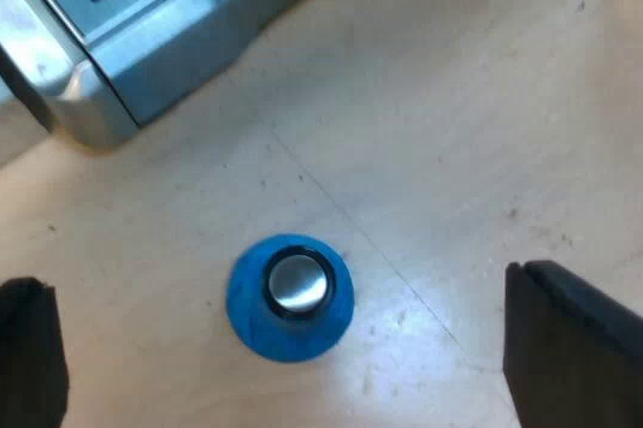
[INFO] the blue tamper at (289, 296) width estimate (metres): 0.050
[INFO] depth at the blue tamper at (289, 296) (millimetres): 228
